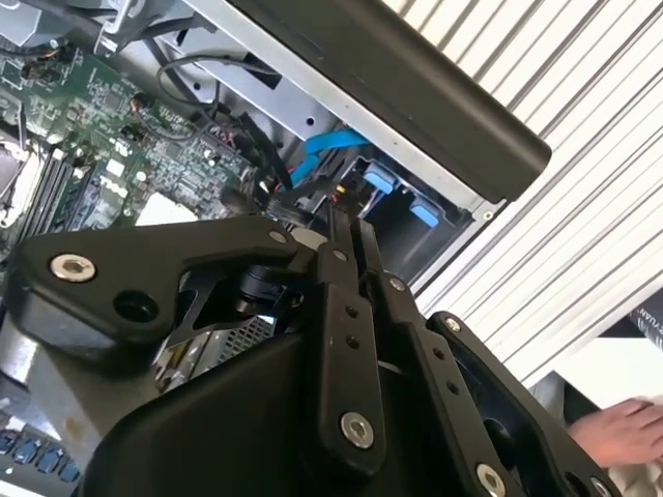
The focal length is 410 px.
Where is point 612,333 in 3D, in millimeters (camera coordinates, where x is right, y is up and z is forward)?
(345, -107, 496)

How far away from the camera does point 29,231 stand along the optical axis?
1.273ft

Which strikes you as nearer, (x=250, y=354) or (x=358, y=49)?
(x=250, y=354)

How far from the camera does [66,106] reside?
1.126 feet

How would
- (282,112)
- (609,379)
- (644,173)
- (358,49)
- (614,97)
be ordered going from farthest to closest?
(609,379) → (644,173) → (614,97) → (282,112) → (358,49)

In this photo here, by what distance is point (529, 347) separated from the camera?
0.45m

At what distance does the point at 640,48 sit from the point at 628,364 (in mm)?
455

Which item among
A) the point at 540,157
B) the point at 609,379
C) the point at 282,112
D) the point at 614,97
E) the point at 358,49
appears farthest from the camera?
the point at 609,379

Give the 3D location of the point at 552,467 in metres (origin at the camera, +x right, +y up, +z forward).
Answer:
(0.044, -0.043, 0.080)

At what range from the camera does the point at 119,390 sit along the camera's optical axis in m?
0.07

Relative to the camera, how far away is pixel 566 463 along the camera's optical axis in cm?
8.2

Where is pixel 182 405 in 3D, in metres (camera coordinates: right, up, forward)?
(-0.023, -0.025, 0.063)

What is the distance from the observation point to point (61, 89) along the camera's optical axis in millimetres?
338

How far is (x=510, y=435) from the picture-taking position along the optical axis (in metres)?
0.09

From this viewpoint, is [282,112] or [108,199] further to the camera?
[108,199]

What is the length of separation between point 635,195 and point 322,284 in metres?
0.37

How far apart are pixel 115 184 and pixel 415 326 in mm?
354

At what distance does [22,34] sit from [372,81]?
22.1 cm

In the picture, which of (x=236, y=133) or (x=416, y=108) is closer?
(x=416, y=108)

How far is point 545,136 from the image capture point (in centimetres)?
34.1

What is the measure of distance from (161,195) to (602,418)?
27.12 inches

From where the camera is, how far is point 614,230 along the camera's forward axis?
1.224ft

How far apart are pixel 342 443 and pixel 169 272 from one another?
4.6 centimetres
